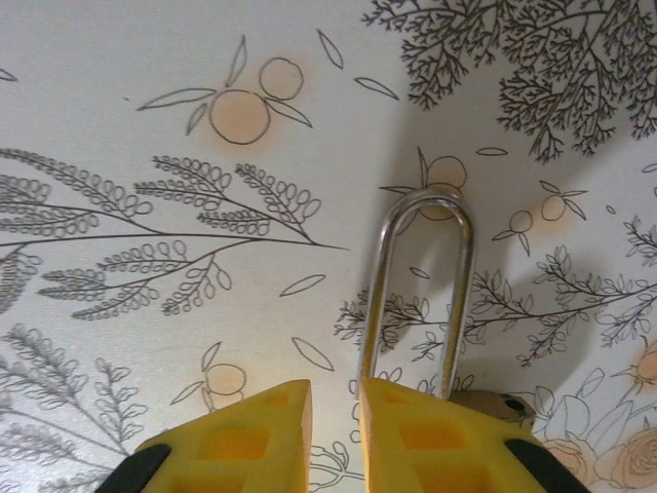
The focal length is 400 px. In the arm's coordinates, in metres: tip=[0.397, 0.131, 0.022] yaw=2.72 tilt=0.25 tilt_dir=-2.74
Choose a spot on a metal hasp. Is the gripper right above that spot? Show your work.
Metal hasp: pixel (434, 195)
Where the gripper would land: (330, 379)
Gap right in the image ≈ 0.024 m
Gap up in the image ≈ 0.046 m
Image right, in the arm's axes = (cos(yaw), sin(yaw)) = (cos(2.72), sin(2.72)) = (-0.912, 0.409)
Image up, in the arm's axes = (-sin(yaw), cos(yaw)) = (-0.409, -0.912)
Move = gap right × image right + gap up × image up = 0.024 × (-0.912, 0.409) + 0.046 × (-0.409, -0.912) = (-0.041, -0.032) m
Target = tip + move = (0.397, 0.131) + (-0.041, -0.032) = (0.356, 0.099) m
Distance to move = √((-0.041)² + (-0.032)²) = 0.052 m
Lined up (within 0.02 m)? 0.052 ≥ 0.02, so no
